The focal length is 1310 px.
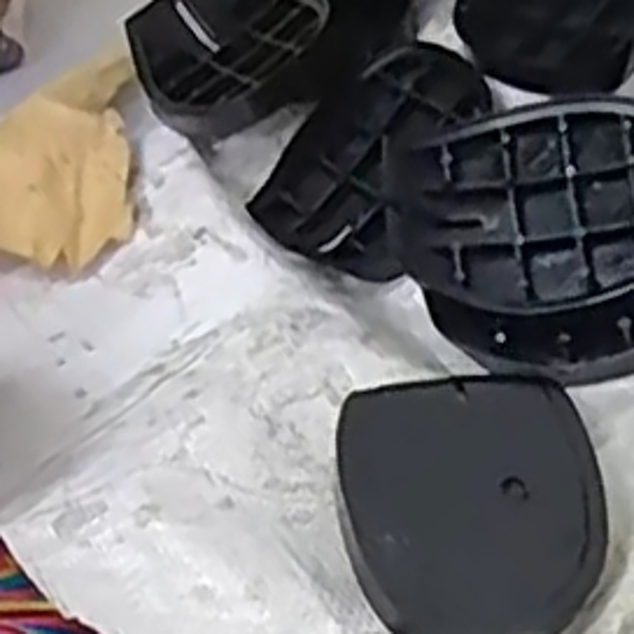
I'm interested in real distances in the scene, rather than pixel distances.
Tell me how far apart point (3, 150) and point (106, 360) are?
0.126m

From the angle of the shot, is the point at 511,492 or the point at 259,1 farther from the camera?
the point at 259,1

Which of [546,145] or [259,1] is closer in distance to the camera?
[546,145]

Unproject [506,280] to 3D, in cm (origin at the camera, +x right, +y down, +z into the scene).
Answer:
(7.5, -1.4, 51.4)

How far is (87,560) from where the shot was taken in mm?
442

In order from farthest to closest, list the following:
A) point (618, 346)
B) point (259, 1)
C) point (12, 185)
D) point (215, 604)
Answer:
point (259, 1) > point (12, 185) > point (618, 346) > point (215, 604)

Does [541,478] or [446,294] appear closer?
[541,478]

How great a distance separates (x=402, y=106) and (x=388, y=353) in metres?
0.142

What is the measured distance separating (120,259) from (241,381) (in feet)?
0.372

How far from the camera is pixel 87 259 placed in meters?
0.586

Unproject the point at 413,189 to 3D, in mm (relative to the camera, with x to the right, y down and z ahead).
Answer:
(40, -52, 540)

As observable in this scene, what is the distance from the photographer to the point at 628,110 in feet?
1.686

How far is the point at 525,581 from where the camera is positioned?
42.5cm

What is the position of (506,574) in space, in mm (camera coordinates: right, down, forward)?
(62, 84, 425)

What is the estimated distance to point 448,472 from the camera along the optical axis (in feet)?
1.443

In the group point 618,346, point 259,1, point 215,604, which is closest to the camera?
point 215,604

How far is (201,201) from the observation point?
0.579 meters

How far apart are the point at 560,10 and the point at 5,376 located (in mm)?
297

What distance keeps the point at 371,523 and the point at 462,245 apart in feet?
0.472

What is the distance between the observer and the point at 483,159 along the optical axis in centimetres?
54.0

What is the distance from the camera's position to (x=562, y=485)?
0.444 meters

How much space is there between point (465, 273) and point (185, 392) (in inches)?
4.72

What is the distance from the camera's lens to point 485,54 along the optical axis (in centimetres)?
60.4
